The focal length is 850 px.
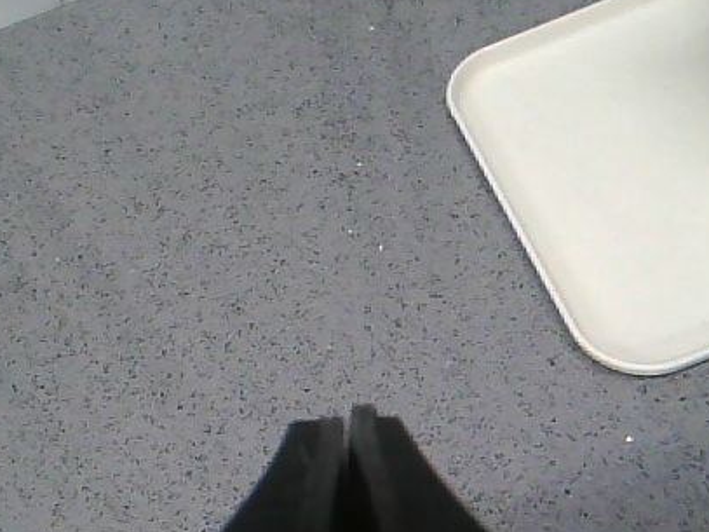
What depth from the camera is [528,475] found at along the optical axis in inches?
14.58

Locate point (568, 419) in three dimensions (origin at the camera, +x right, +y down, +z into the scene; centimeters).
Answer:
(9.5, 6.8, 37.9)

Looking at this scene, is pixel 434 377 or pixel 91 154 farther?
pixel 91 154

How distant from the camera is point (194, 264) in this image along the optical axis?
47.1 centimetres

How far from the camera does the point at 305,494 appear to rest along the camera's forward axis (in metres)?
0.095

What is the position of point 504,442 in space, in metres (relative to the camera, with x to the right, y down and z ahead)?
(0.067, 0.078, 0.380)

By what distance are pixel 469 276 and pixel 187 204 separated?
173 millimetres

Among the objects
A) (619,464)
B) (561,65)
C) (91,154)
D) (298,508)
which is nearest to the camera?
(298,508)

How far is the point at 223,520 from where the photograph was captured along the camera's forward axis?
388mm

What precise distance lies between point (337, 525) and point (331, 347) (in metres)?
0.325

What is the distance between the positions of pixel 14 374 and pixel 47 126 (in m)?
0.180

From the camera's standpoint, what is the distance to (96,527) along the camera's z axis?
1.312ft

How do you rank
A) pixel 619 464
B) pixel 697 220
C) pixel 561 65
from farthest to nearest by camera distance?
pixel 561 65
pixel 697 220
pixel 619 464

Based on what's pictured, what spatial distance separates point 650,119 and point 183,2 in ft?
1.071

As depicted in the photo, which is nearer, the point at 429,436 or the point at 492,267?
the point at 429,436

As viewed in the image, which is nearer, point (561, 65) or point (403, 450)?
point (403, 450)

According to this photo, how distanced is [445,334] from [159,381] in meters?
0.148

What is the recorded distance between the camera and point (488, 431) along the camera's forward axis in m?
0.384

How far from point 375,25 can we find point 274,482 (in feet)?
1.568

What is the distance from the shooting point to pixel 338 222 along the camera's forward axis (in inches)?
18.32

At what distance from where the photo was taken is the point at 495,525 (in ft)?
1.187

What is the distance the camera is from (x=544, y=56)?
494 millimetres

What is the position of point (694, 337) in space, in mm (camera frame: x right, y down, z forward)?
(152, 32, 385)
